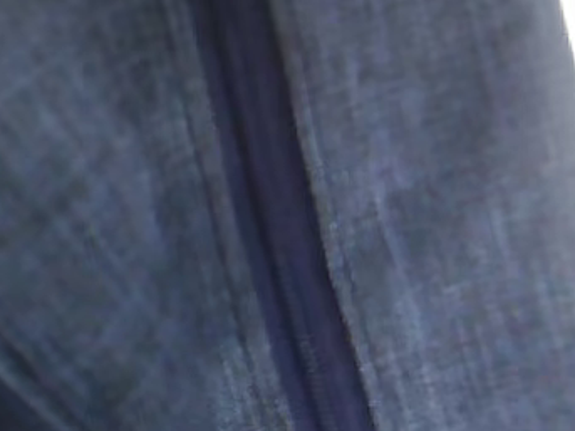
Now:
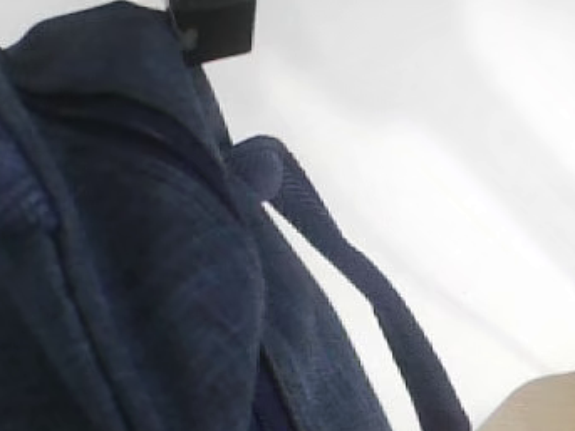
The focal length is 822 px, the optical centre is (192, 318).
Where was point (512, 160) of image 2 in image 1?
out of view
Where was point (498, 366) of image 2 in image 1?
out of view
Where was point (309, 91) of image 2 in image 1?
out of view
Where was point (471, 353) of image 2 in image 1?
out of view
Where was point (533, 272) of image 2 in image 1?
out of view
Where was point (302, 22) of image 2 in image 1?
out of view
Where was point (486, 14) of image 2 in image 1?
out of view
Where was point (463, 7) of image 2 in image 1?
out of view
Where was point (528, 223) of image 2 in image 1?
out of view
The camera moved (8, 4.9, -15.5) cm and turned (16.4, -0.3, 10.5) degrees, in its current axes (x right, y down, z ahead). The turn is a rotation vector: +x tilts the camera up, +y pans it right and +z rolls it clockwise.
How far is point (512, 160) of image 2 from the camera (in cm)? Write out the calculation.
Same point in image 1: out of view, so can't triangulate
Depth by eye ≈ 52.1 cm
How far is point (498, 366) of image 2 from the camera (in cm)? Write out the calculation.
Same point in image 1: out of view, so can't triangulate
Depth by eye ≈ 49.8 cm
